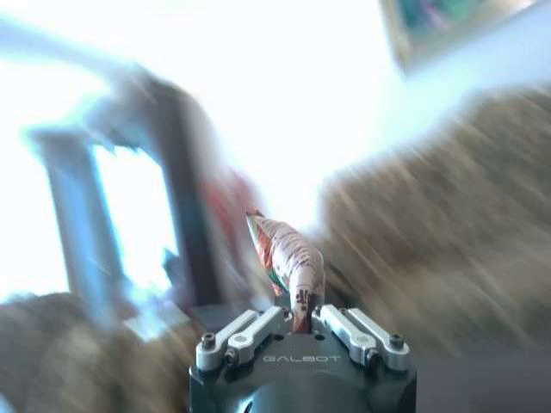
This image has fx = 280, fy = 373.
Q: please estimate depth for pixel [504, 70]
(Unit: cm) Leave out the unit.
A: 101.7
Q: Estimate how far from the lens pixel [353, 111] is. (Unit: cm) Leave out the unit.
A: 130.8
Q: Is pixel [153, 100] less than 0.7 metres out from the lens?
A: no
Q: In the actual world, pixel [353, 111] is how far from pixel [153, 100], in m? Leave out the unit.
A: 1.159
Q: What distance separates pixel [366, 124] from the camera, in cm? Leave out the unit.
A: 128.5
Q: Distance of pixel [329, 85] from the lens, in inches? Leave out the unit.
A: 53.1
